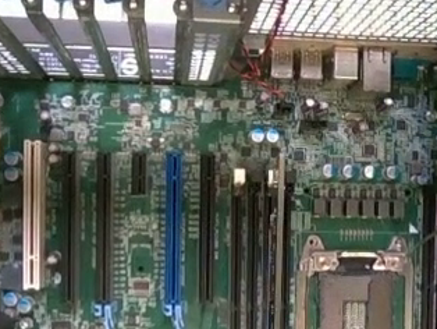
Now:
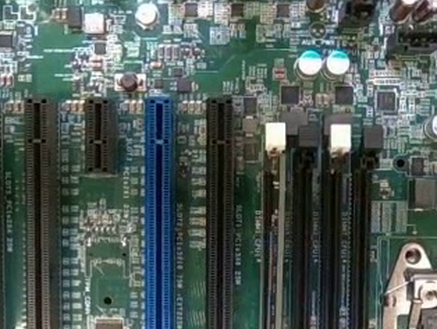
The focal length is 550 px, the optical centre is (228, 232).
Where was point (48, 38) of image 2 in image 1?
[107, 116]
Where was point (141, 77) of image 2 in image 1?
[162, 140]
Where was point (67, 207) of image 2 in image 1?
[117, 214]
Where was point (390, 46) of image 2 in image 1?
[301, 126]
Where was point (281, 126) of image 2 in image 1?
[243, 170]
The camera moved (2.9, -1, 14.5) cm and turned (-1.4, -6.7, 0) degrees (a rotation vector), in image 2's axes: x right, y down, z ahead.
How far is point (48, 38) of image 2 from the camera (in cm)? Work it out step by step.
Match in image 1: (107, 116)
Lens distortion: small
Corrected for the turn = (107, 116) rotated by (1.4, 6.7, 0) degrees = (173, 104)
Parallax in x = 173 - 48 = 125 px
Pixels from centre = 173 - 228 = -55 px
Depth = (focal length * move right - pixels from centre * move ahead) / parallax = (550 * 2.9 - (-55) * 14.5) / 125 = (1595 - (-797.5)) / 125 = 2392.5 / 125 = 19.1 cm
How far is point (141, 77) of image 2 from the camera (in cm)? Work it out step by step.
Match in image 1: (162, 140)
Lens distortion: small
Corrected for the turn = (162, 140) rotated by (1.4, 6.7, 0) degrees = (226, 127)
Parallax in x = 226 - 141 = 85 px
Pixels from centre = 226 - 228 = -2 px
Depth = (focal length * move right - pixels from centre * move ahead) / parallax = (550 * 2.9 - (-2) * 14.5) / 85 = (1595 - (-29)) / 85 = 1624 / 85 = 19.1 cm
